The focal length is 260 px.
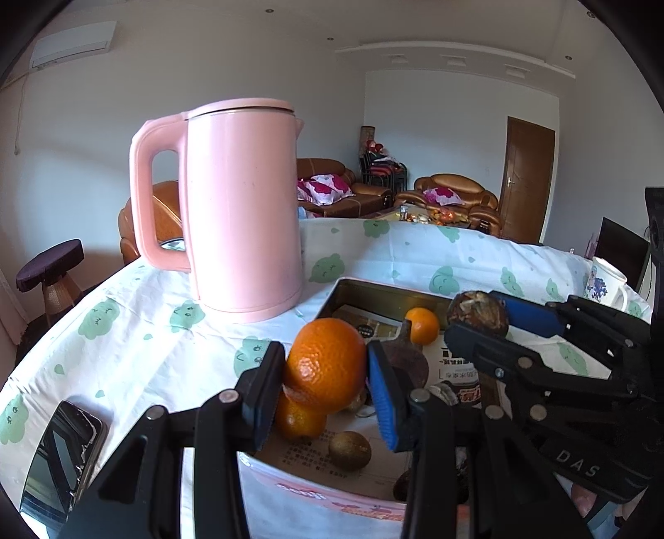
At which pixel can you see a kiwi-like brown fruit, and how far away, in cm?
(350, 451), 12.4 cm

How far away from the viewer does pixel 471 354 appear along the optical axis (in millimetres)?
108

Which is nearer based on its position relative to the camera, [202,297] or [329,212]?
[202,297]

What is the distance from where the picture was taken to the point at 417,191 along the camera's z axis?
10.947ft

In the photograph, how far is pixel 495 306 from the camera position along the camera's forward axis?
11.8 centimetres

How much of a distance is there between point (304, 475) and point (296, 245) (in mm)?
231

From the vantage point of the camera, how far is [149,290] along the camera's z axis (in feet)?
0.915

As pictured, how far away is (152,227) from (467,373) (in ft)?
1.118

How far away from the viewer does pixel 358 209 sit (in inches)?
108.54

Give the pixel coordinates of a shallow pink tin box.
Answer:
(357, 292)

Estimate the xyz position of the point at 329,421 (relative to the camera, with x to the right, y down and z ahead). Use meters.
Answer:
(0.003, 0.099, 0.164)

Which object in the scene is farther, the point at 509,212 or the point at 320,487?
the point at 509,212

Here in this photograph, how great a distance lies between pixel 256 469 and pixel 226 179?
22.1 cm

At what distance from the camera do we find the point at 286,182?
0.237 metres

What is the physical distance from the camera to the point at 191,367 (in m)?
0.200

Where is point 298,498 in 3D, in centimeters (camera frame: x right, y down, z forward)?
(-1.6, 12.7, 10.9)

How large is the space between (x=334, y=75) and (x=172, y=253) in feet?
14.004

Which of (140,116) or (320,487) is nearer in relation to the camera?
(320,487)

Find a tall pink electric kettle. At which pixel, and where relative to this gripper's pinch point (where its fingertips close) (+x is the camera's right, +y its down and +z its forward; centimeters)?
(241,212), offset (-7.7, -10.1, 8.9)

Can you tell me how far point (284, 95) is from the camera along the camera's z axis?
8.256ft

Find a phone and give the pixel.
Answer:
[58, 456]

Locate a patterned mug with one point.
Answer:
[604, 284]
